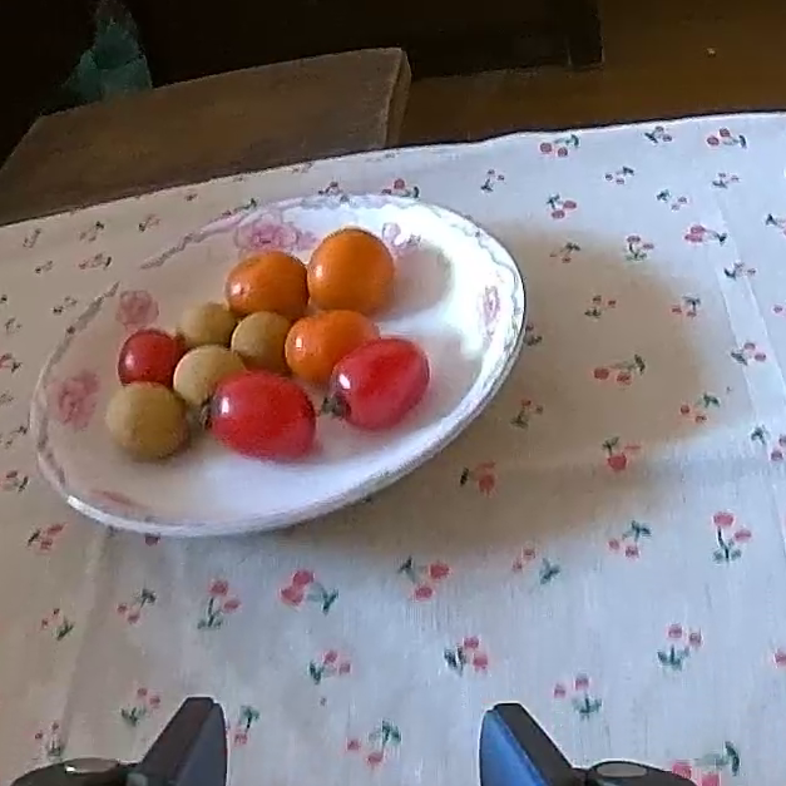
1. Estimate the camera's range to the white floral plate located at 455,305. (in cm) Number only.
34.1
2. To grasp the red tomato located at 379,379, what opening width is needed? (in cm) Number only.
3.3
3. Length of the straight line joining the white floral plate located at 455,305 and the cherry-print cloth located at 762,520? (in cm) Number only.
13.9
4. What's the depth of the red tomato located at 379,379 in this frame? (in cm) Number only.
30.3
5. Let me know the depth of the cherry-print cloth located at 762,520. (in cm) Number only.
26.5
